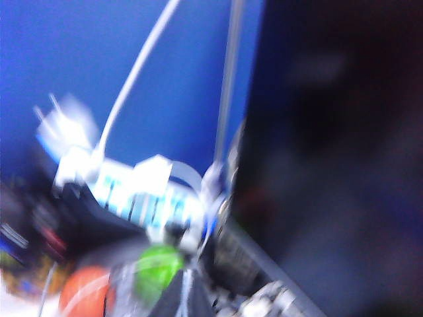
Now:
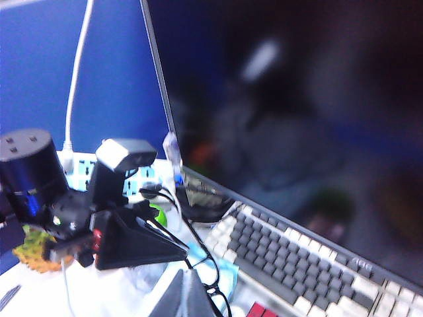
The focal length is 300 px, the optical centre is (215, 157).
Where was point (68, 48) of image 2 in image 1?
[137, 44]
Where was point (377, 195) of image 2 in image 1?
out of view
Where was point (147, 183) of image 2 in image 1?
[175, 220]
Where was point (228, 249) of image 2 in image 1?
out of view
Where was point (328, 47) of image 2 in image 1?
out of view
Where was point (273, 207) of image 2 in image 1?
out of view
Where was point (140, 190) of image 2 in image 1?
[164, 226]
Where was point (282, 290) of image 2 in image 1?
out of view
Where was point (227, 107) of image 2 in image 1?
[333, 174]
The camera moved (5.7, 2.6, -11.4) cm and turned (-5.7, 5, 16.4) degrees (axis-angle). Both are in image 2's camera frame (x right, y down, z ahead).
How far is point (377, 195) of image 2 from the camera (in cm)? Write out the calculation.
Match in image 1: out of view, so can't triangulate
Depth by eye: about 29.2 cm
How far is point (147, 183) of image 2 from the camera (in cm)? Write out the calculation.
Match in image 1: (175, 220)
Lens distortion: small
With the camera's turn undone = (175, 220) rotated by (5.7, -5, -16.4) degrees = (165, 203)
Disparity in y = 203 - 183 = 20 px
Pixels from centre = 203 - 157 = 46 px
Depth = (focal length * move down - pixels from centre * move ahead) / disparity = (300 * 2.6 - 46 * (-11.4)) / 20 = (780 - (-524.4)) / 20 = 1304.4 / 20 = 65.2 cm
